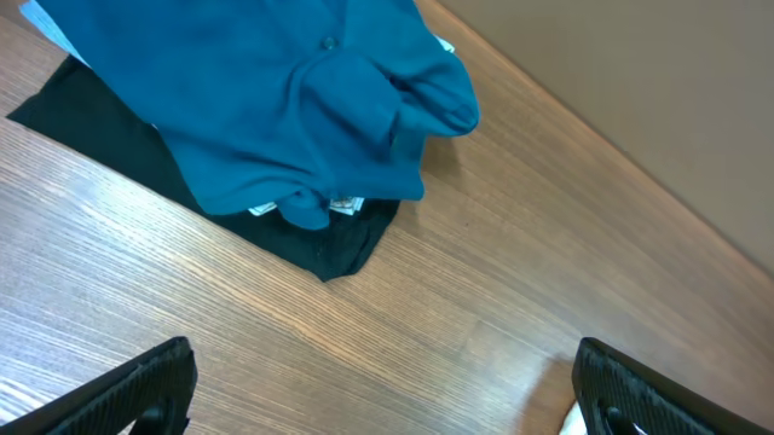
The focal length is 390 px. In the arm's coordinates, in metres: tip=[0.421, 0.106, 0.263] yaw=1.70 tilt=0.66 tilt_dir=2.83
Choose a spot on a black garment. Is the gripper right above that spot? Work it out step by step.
Black garment: at (316, 243)
Going straight down, the gripper lands at: (289, 293)
Error right in the picture ≈ 0.017 m
Error up in the picture ≈ 0.044 m
Picture right, in the arm's axes = (cos(yaw), sin(yaw)) = (cos(1.70), sin(1.70)) = (-0.129, 0.992)
Picture up, in the arm's axes = (-sin(yaw), cos(yaw)) = (-0.992, -0.129)
Move = error right × picture right + error up × picture up = 0.017 × (-0.129, 0.992) + 0.044 × (-0.992, -0.129) = (-0.046, 0.011) m
New position = tip + move = (0.421, 0.106) + (-0.046, 0.011) = (0.375, 0.117) m
Distance to move = √((-0.046)² + 0.011²) = 0.047 m
Lined up (within 0.02 m)? 0.047 ≥ 0.02, so no
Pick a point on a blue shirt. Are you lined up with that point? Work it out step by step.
Blue shirt: at (279, 97)
Going straight down, the gripper lands at: (289, 293)
Error right in the picture ≈ -0.021 m
Error up in the picture ≈ 0.131 m
Picture right, in the arm's axes = (cos(yaw), sin(yaw)) = (cos(1.70), sin(1.70)) = (-0.129, 0.992)
Picture up, in the arm's axes = (-sin(yaw), cos(yaw)) = (-0.992, -0.129)
Move = error right × picture right + error up × picture up = -0.021 × (-0.129, 0.992) + 0.131 × (-0.992, -0.129) = (-0.127, -0.038) m
New position = tip + move = (0.421, 0.106) + (-0.127, -0.038) = (0.294, 0.068) m
Distance to move = √((-0.127)² + (-0.038)²) = 0.133 m
Lined up (within 0.02 m)? 0.133 ≥ 0.02, so no
